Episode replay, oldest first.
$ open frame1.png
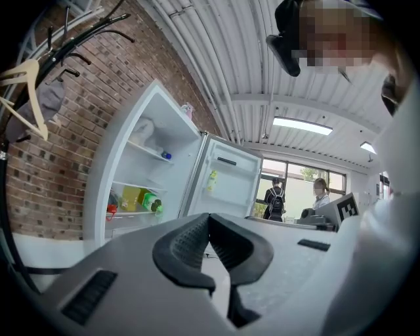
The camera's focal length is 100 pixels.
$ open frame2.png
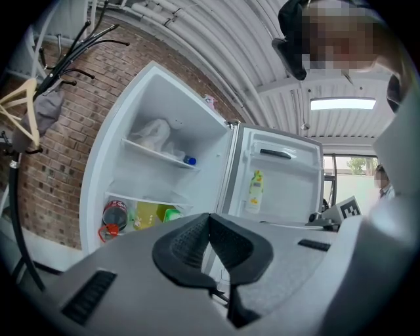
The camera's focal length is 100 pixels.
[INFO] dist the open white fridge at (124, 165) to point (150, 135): 10.3 inches
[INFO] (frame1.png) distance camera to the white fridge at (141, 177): 29.5 inches
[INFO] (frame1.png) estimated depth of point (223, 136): 105.0 inches
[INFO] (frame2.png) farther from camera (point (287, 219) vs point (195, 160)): point (195, 160)
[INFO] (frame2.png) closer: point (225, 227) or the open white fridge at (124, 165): point (225, 227)
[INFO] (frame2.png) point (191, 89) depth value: 13.1 inches
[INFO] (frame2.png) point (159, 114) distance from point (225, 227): 22.3 inches
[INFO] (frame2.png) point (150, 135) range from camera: 18.4 inches
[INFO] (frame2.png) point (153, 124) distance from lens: 17.5 inches
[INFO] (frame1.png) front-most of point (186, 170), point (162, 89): point (162, 89)
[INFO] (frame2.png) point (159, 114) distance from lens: 17.7 inches
